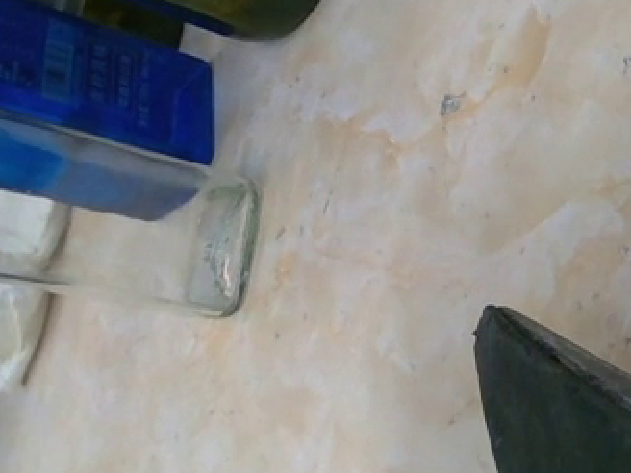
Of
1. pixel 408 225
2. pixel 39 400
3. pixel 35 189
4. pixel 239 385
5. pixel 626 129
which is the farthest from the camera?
pixel 39 400

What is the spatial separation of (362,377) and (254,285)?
75mm

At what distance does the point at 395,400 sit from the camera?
22.2 centimetres

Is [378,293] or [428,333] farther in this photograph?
[378,293]

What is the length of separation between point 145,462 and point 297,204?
5.35 inches

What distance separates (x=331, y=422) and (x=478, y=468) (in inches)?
2.34

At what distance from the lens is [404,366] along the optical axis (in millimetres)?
222

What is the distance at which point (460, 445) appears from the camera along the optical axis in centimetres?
20.0

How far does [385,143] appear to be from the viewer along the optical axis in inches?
9.90

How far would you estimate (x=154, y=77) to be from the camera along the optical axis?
13.89 inches

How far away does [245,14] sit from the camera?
30.0cm

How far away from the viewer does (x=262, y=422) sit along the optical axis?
275 mm

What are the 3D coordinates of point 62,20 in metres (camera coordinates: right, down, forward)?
(-0.106, -0.090, 0.337)

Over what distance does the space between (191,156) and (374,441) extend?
0.165m

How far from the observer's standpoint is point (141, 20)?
402 mm

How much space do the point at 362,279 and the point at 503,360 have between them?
0.110m

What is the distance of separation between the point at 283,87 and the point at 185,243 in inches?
2.75

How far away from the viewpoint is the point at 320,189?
27.7 cm

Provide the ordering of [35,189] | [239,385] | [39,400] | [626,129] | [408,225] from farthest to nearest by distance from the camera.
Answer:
[39,400] → [239,385] → [35,189] → [408,225] → [626,129]

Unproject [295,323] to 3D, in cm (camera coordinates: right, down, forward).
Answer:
(-0.7, 2.8, 27.1)

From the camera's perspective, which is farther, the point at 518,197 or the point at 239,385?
the point at 239,385

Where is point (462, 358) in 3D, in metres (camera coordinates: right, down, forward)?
(0.035, 0.029, 0.206)

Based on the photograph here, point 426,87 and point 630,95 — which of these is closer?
point 630,95
